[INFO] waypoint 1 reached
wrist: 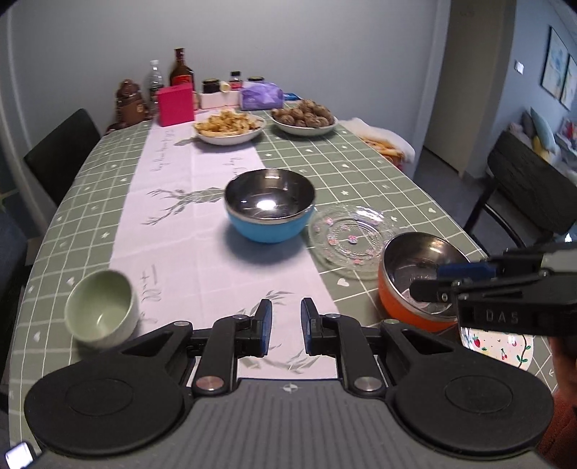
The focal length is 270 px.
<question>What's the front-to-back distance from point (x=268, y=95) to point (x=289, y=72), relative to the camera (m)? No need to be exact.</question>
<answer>0.16 m</answer>
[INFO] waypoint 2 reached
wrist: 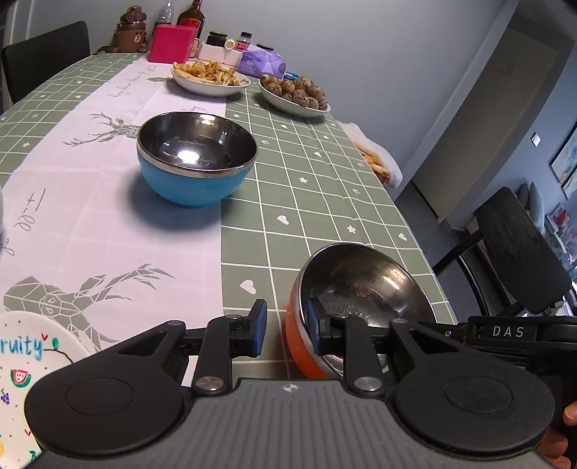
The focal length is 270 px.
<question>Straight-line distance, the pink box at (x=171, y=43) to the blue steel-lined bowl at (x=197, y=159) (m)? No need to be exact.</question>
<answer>0.61 m</answer>
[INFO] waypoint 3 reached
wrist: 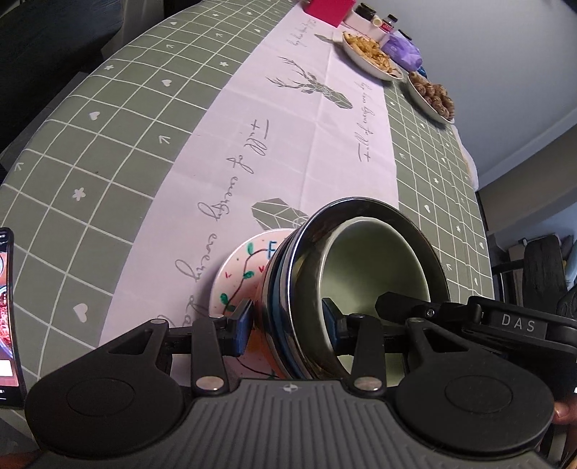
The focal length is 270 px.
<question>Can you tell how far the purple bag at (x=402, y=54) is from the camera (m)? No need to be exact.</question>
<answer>0.70 m</answer>
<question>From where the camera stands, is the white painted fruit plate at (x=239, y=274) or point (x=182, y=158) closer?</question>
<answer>the white painted fruit plate at (x=239, y=274)</answer>
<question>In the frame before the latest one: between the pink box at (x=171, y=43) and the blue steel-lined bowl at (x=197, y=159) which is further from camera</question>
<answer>the pink box</answer>
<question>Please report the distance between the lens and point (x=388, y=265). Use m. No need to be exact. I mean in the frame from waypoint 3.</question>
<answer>0.18 m</answer>
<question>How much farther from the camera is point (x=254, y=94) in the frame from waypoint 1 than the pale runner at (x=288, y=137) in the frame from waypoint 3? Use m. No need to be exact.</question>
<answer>0.50 m</answer>
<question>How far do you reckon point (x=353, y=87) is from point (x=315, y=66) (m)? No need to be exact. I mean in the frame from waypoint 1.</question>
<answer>0.24 m</answer>
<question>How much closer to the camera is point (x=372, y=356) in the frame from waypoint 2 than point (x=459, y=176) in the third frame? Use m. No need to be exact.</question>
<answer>0.48 m</answer>
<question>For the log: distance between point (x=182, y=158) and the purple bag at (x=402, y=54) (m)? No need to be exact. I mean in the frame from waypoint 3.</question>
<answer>0.87 m</answer>
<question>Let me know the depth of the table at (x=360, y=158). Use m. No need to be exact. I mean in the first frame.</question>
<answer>0.61 m</answer>
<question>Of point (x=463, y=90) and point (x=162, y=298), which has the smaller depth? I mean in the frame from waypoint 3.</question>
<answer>point (x=162, y=298)</answer>
